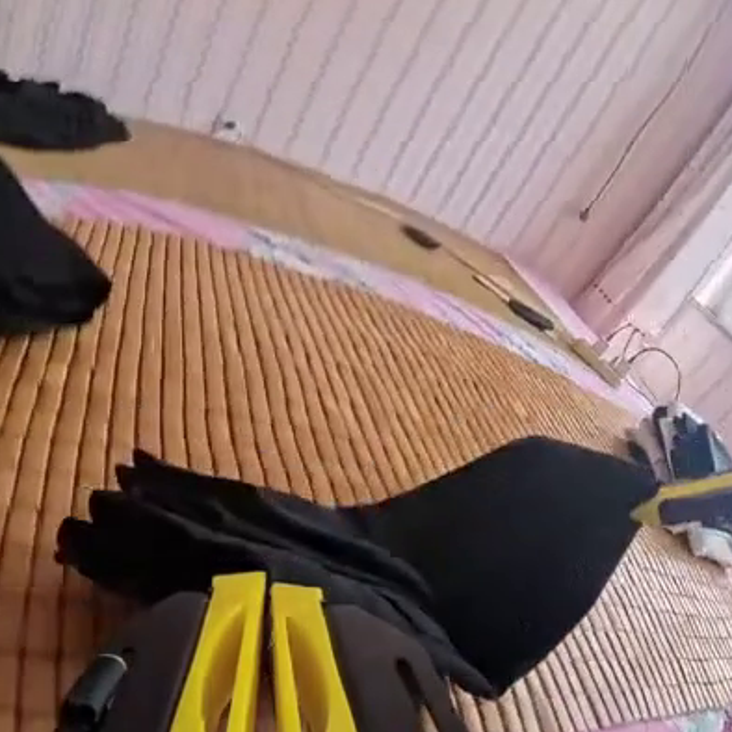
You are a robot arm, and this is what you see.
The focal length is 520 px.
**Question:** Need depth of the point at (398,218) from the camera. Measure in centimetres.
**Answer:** ~177.8 cm

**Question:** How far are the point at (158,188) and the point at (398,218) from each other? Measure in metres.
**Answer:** ~0.892 m

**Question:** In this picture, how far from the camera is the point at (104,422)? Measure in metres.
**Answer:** ~0.424 m

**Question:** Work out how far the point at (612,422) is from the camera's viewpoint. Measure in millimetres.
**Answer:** ~1211 mm

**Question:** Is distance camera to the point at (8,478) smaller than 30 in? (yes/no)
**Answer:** yes

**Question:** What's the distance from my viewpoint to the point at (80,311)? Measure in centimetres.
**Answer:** ~47.4 cm

